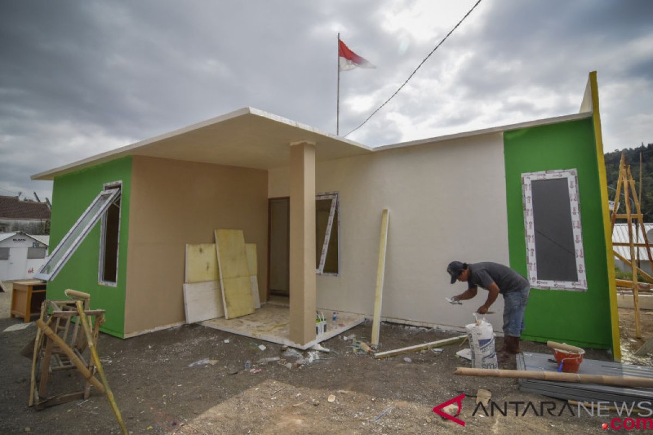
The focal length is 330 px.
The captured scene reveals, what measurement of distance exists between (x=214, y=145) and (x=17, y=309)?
625 cm

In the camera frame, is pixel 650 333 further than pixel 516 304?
Yes

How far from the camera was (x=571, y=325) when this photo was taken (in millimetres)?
4305

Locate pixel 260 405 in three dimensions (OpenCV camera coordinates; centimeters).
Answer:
(-63, 179, 311)

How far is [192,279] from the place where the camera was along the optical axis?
5.88 meters

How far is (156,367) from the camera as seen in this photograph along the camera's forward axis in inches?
161

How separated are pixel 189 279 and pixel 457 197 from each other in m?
4.80

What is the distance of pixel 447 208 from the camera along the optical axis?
5.20 meters

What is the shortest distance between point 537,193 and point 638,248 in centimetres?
330

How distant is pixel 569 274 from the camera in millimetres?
4328

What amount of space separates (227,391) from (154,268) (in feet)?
9.56

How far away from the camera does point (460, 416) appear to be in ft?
9.19

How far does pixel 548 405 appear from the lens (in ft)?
9.66

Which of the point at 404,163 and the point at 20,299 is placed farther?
the point at 20,299

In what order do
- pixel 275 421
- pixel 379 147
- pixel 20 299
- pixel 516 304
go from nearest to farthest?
pixel 275 421, pixel 516 304, pixel 379 147, pixel 20 299

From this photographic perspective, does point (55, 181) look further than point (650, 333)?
Yes

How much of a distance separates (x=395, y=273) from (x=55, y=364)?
507 cm

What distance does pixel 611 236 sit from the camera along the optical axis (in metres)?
3.93

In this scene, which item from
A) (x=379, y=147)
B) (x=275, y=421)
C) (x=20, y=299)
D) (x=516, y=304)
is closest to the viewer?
(x=275, y=421)

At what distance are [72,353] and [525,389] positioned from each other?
4.10 metres

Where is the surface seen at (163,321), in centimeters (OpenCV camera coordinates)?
(-277, 176, 554)

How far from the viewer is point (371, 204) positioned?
5938 millimetres

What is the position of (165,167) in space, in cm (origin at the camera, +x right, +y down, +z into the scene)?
(-280, -87, 566)
